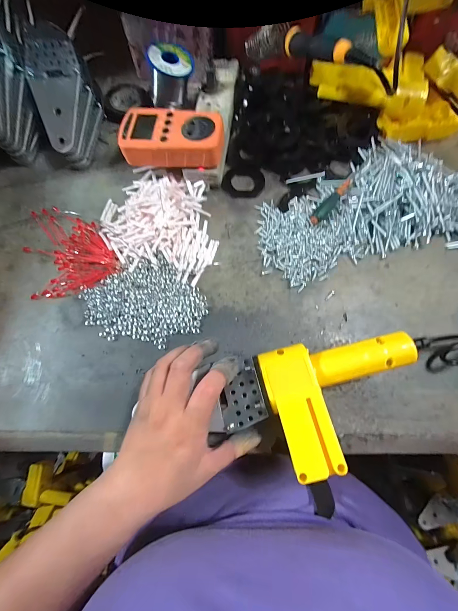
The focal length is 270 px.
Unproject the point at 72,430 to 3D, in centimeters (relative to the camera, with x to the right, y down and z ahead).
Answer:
(-16.8, 13.3, 28.7)

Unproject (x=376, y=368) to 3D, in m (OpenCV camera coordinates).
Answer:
(0.139, 0.059, 0.251)

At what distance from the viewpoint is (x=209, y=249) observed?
0.35 m

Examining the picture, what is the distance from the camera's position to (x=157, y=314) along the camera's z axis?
320mm

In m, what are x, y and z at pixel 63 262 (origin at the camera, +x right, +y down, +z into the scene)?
(-0.209, -0.054, 0.338)

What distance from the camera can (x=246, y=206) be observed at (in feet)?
1.22

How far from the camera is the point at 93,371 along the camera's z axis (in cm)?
30.3

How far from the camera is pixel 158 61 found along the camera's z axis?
1.178ft

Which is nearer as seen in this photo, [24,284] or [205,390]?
[205,390]

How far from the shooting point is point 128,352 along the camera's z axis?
1.014ft

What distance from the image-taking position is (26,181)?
1.253 ft

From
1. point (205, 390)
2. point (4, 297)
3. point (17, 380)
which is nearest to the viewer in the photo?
point (205, 390)

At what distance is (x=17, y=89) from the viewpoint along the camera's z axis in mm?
340

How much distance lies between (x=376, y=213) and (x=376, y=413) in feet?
0.81

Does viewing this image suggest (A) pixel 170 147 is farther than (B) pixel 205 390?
Yes

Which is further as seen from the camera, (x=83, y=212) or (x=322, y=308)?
(x=83, y=212)

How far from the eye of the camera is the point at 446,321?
317 millimetres

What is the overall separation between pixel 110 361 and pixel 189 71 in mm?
401

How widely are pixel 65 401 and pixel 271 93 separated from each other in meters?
0.50

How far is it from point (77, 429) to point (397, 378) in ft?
1.16

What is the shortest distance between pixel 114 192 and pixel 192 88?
229 mm

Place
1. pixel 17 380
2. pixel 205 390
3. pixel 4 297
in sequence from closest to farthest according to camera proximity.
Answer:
1. pixel 205 390
2. pixel 17 380
3. pixel 4 297

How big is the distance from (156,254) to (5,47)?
30.0cm
